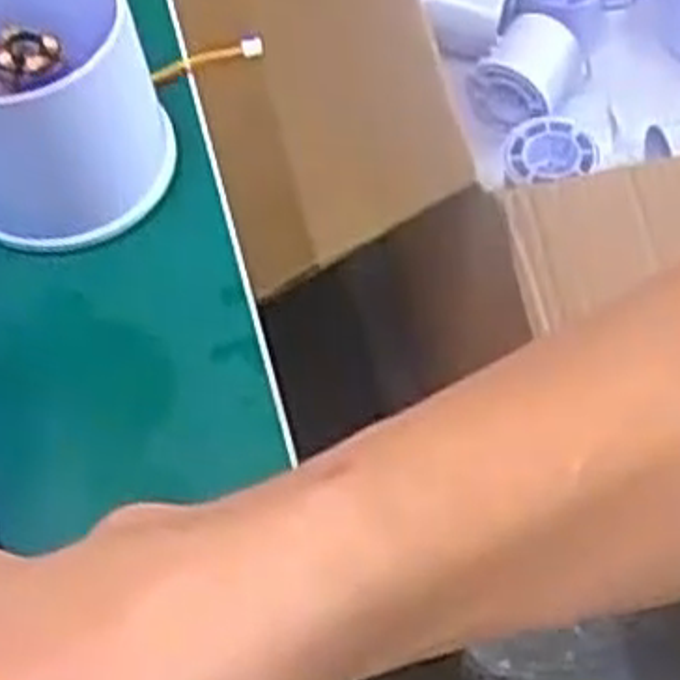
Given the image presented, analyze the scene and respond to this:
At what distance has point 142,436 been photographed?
0.976 ft

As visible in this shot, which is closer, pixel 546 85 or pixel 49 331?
pixel 49 331

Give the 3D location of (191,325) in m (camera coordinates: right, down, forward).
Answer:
(-0.034, -0.003, 0.308)

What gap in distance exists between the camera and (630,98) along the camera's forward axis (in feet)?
2.603

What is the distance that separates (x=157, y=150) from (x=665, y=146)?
0.459 m

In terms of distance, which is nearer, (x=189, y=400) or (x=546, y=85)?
(x=189, y=400)

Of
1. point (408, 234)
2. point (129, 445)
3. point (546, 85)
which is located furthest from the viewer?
point (546, 85)

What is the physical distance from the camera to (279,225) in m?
0.759

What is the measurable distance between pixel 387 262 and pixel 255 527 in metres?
0.491

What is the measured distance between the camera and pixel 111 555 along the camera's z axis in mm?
220

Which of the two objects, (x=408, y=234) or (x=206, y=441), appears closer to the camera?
(x=206, y=441)

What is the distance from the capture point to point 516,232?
675mm

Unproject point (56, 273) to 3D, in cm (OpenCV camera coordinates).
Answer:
(-6.7, -1.6, 31.9)

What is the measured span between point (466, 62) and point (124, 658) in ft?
2.092

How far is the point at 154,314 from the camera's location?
30.9cm

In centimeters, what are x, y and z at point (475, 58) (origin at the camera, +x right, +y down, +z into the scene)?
(8.0, -16.6, 77.1)

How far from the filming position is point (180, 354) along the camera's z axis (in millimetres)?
305

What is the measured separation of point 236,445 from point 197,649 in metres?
0.101

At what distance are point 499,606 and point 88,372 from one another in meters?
0.119

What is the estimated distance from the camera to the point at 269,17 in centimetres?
101.7

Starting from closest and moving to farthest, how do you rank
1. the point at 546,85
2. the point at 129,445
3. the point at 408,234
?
the point at 129,445
the point at 408,234
the point at 546,85

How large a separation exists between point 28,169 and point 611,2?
57.6 cm

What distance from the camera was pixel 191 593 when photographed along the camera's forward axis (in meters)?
0.205
